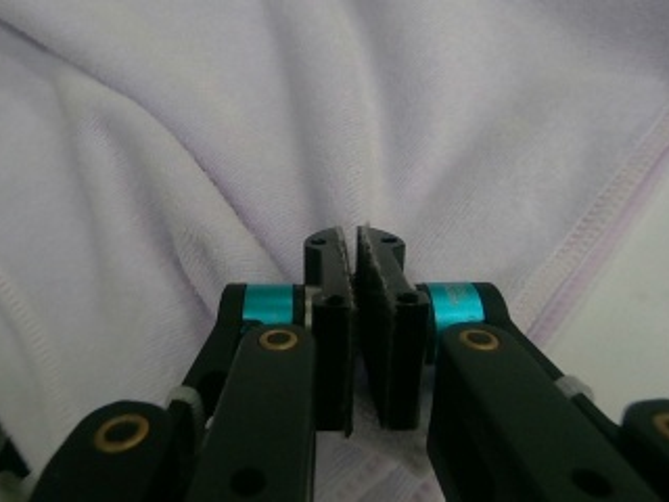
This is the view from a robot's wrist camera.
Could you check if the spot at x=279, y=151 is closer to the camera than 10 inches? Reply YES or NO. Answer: YES
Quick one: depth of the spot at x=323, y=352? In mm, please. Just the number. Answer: 78
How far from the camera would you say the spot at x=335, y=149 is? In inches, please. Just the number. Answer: 5.2
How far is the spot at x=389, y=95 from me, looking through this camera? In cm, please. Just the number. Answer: 16.1
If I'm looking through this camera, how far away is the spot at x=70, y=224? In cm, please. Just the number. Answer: 12.9
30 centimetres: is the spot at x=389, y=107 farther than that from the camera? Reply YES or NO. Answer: NO
